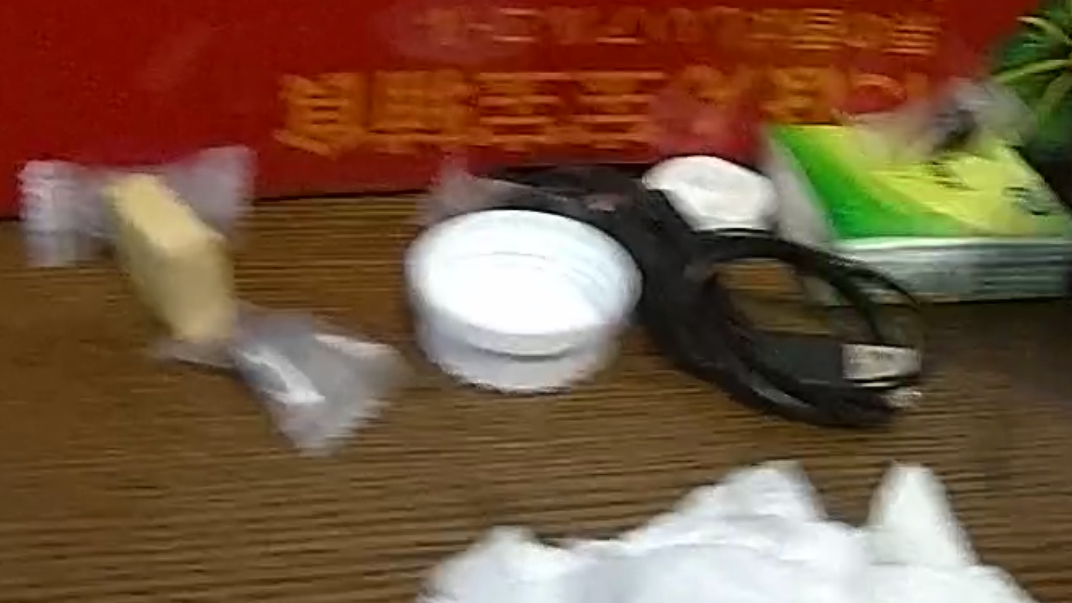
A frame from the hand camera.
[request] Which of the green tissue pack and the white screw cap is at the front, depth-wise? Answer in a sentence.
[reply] The white screw cap is nearer the lens.
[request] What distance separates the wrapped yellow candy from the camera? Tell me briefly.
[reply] 213 mm.
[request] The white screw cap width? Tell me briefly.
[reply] Around 43 mm, I'd say.
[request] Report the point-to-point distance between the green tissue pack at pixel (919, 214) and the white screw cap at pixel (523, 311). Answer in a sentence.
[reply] That's roughly 96 mm.
